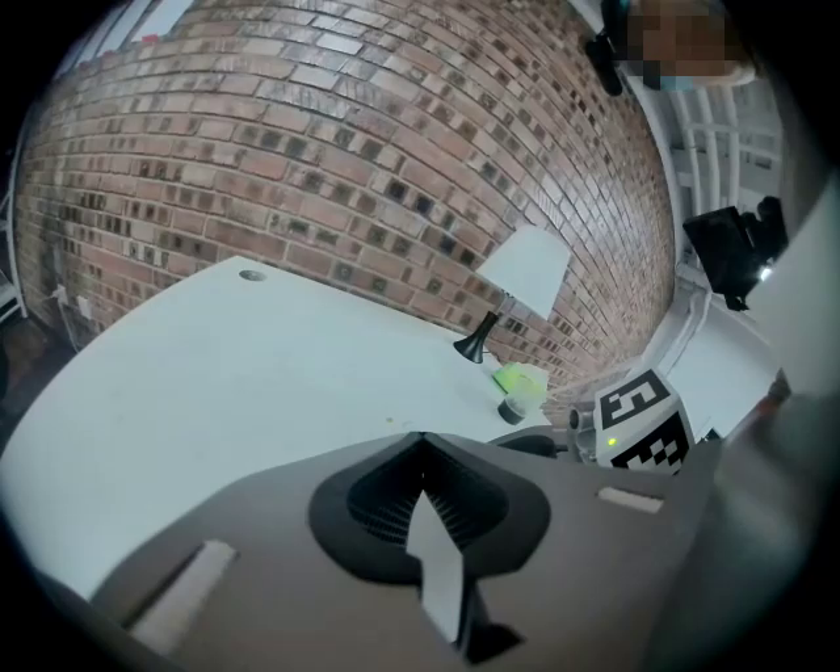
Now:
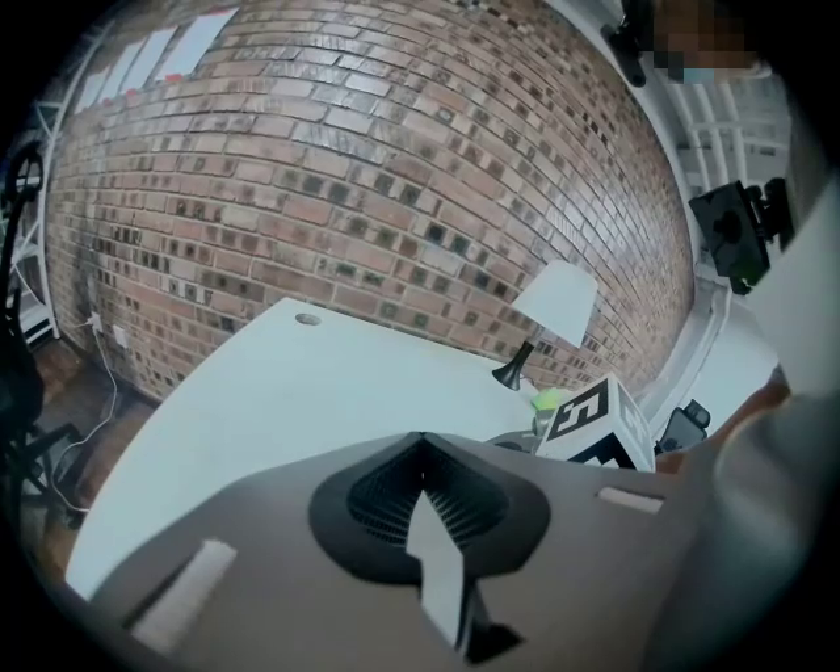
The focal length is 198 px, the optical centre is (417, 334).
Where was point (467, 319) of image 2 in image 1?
[430, 287]
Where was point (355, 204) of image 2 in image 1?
[311, 158]
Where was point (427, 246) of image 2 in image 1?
[387, 204]
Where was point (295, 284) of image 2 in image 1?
[247, 242]
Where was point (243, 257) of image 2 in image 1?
[199, 216]
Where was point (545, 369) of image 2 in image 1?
[514, 348]
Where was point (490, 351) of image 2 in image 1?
[455, 323]
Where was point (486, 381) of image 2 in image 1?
[448, 354]
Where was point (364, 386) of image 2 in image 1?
[293, 340]
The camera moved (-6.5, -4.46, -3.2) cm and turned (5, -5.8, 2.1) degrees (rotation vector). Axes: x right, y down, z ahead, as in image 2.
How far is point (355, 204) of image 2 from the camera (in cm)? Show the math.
Match in image 1: (311, 158)
Lens distortion: too large to triangulate
Depth ≈ 40.9 cm
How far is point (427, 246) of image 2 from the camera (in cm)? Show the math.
Match in image 1: (387, 204)
Lens distortion: too large to triangulate
Depth ≈ 48.8 cm
